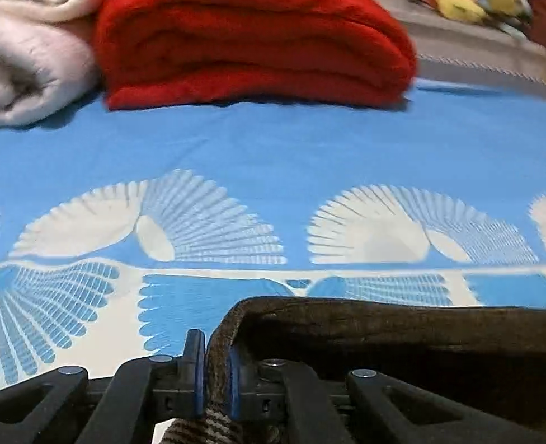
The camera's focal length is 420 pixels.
sensor-to-point at (93, 279) distance ... 34.5 centimeters.
the point at (150, 171) camera distance ... 50.9 centimeters.
spatial distance the point at (95, 36) to the point at (203, 308) ... 56.0 centimeters.
lens-to-point at (394, 186) distance ... 52.5 centimeters.
